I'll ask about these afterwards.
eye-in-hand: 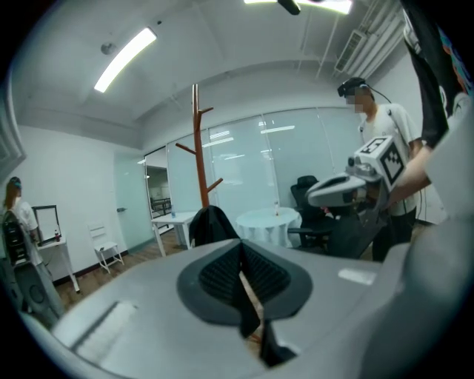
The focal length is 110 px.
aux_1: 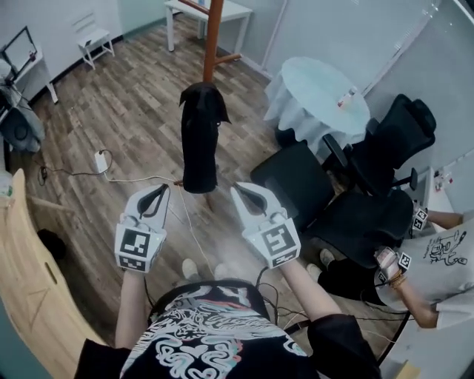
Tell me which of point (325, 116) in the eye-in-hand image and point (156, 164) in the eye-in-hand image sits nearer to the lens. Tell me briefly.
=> Point (325, 116) in the eye-in-hand image is in front.
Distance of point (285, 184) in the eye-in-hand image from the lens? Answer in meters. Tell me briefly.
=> Around 1.87 m.
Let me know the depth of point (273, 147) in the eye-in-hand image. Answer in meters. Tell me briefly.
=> Its depth is about 1.89 m.
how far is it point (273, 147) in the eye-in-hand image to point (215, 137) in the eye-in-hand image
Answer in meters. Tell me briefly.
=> I'd say 1.14 m.
